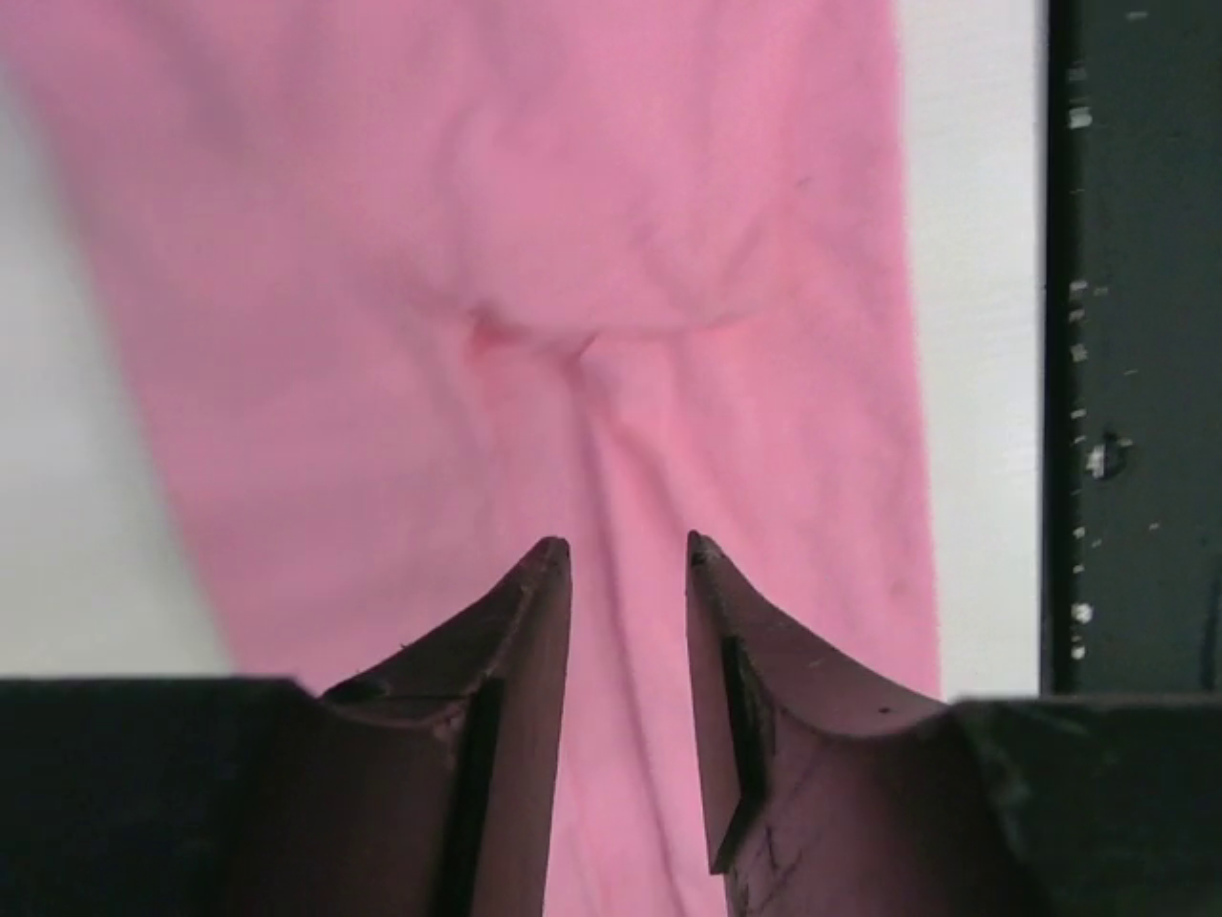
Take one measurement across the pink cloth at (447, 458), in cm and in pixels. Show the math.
Actual size ≈ 24.6 cm
Endpoints: (157, 458), (923, 458)
Size in pixels = 923 - 157 = 766 px
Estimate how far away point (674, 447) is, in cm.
24.3
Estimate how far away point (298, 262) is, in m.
0.20
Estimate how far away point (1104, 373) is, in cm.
26.8
